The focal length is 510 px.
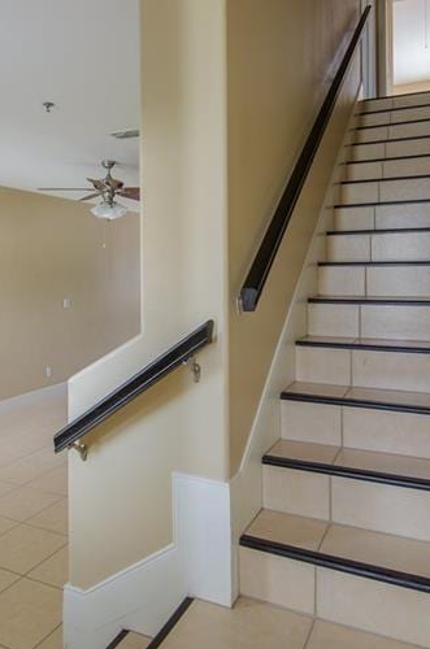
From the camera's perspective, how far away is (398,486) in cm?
170

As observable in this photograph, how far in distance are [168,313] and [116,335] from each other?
19.9 ft

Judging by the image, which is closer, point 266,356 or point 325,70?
point 266,356

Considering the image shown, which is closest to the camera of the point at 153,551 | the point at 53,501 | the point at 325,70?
the point at 153,551

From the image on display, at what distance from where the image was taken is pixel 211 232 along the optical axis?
154 centimetres

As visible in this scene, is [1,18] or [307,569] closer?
[307,569]

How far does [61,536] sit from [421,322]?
2391 mm

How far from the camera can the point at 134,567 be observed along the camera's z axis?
5.91ft

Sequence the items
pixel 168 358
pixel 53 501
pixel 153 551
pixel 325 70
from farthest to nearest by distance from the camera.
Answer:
pixel 53 501 → pixel 325 70 → pixel 153 551 → pixel 168 358

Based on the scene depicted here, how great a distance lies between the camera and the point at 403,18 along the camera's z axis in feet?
22.6

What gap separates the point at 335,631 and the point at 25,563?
197 cm

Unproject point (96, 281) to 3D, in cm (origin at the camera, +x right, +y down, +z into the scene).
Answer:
(-164, -62, 698)

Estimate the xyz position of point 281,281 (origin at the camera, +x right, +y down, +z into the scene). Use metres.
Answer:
(0.27, -0.18, 2.09)

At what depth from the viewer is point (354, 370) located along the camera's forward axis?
216 centimetres

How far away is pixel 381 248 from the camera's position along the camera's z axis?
8.63ft

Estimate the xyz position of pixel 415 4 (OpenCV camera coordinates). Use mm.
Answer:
(2661, -4261, 6537)

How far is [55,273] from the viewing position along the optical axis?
6.20m

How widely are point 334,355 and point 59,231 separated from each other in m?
4.88

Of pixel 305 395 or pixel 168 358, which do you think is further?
pixel 305 395

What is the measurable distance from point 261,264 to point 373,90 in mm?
4519

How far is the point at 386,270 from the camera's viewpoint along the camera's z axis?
8.15ft

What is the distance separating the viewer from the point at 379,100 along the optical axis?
4066 millimetres

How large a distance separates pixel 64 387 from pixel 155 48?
5579mm
